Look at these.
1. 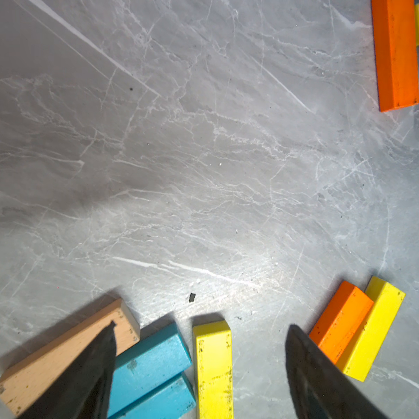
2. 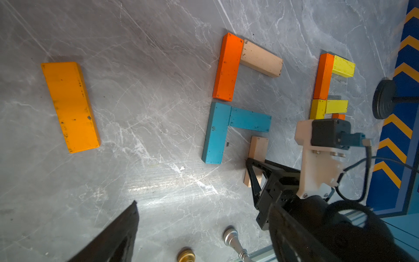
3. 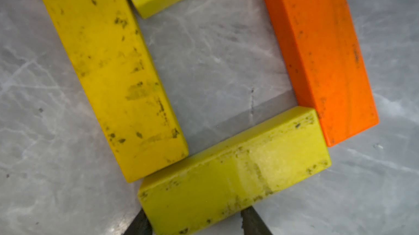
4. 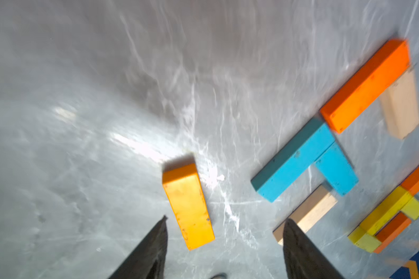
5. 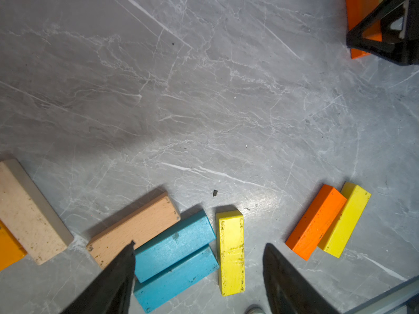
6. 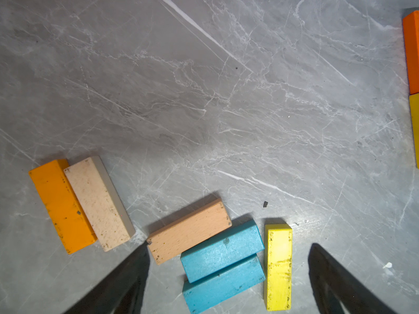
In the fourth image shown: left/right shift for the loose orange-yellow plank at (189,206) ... Left: 3.3 centimeters.
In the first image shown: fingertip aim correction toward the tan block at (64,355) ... Left: 9.3 centimeters, then down: 6.6 centimeters.
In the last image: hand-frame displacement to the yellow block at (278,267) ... Right: 5.5 centimeters, then down: 11.1 centimeters, then forward: 6.3 centimeters.
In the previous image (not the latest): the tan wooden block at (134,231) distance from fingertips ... 10.4 centimeters.
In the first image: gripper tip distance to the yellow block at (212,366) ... 11.2 centimeters.
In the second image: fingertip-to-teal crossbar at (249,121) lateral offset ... Right: 7.6 centimeters.
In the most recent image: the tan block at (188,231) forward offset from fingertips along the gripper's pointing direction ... 7.1 centimeters.
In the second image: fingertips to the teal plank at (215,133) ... 13.8 centimeters.
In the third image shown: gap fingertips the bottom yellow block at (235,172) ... 3.1 centimeters.
